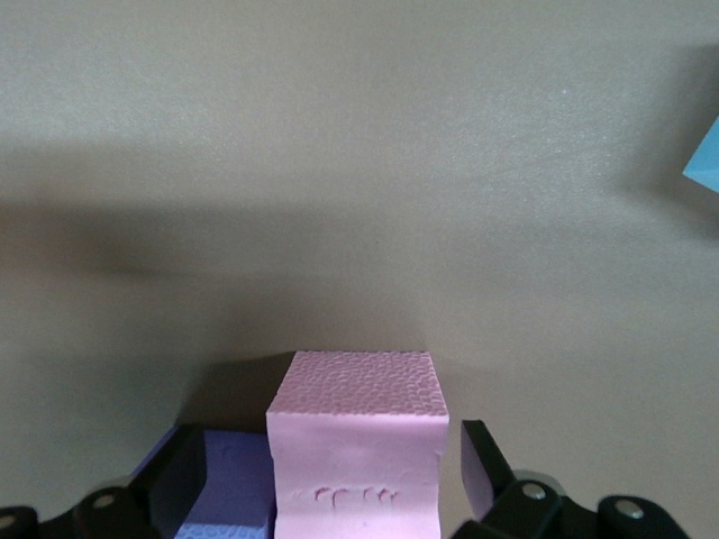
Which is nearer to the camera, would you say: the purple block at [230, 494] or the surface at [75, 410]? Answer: the purple block at [230, 494]
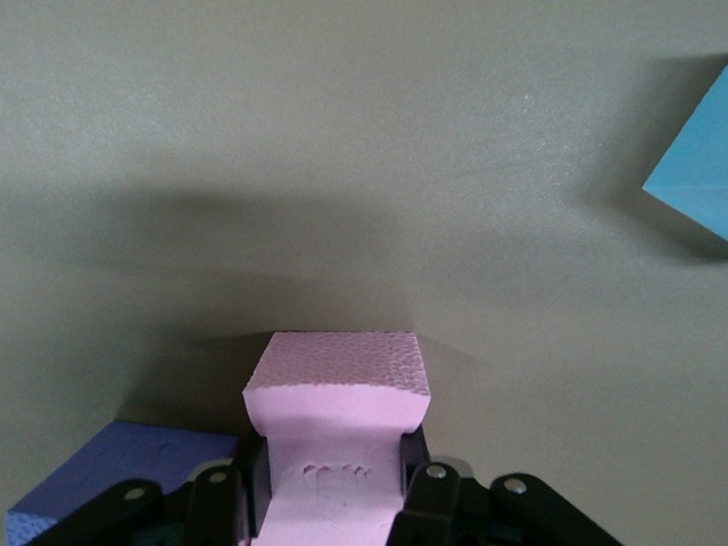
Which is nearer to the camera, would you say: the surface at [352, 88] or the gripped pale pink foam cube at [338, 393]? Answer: the gripped pale pink foam cube at [338, 393]
